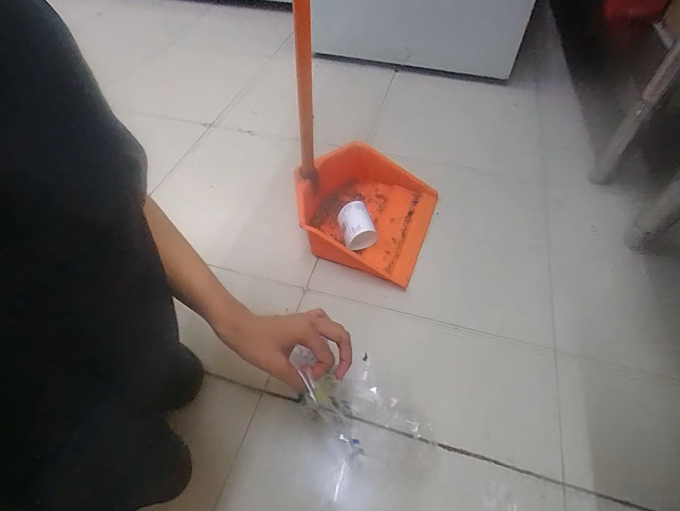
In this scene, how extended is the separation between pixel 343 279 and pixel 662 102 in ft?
2.174

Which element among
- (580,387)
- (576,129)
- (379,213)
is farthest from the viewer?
(576,129)

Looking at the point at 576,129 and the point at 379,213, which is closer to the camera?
the point at 379,213

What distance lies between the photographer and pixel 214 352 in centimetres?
52.1

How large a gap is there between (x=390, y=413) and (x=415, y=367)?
7.4 cm

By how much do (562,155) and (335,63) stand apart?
2.367ft

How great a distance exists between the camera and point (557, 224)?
28.49 inches

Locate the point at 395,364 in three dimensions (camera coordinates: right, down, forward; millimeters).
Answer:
(82, 159, 528)

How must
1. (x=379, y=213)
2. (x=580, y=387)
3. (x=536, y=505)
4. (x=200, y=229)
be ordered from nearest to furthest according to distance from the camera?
(x=536, y=505)
(x=580, y=387)
(x=200, y=229)
(x=379, y=213)

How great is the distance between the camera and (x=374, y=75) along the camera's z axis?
1.091 meters

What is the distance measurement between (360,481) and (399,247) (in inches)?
14.77

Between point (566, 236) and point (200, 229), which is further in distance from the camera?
point (566, 236)

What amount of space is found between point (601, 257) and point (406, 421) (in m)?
0.519

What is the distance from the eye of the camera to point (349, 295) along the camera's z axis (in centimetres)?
60.2

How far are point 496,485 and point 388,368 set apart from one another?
18.7 cm

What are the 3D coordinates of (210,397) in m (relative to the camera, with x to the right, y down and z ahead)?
(-0.179, 0.196, 0.496)

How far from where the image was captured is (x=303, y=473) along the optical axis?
459 mm

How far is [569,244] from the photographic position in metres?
0.721

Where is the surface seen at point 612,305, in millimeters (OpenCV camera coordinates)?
(528, 96, 696)

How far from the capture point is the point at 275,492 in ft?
1.473

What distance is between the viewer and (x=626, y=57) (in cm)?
96.5

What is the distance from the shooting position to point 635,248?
0.667 metres
